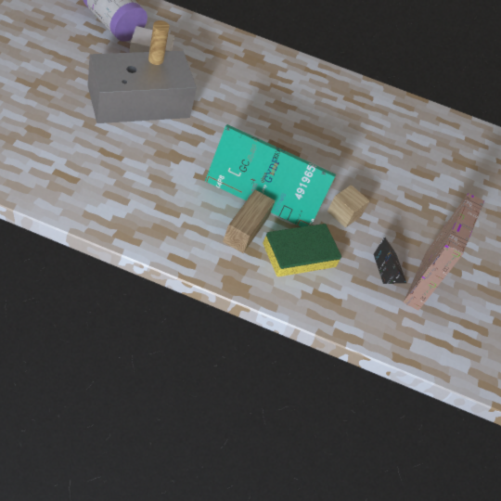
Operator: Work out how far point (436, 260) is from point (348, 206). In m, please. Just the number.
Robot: 0.17
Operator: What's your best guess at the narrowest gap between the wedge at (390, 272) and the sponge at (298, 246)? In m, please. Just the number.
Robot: 0.06
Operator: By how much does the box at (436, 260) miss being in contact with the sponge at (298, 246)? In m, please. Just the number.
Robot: 0.10
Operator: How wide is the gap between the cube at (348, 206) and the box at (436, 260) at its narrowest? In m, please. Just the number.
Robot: 0.10
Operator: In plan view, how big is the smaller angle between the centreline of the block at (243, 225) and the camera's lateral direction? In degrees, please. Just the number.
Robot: 62
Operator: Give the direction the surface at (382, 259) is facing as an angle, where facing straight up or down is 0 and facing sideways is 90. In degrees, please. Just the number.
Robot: 90
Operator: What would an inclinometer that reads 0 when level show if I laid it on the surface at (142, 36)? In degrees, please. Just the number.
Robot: 0
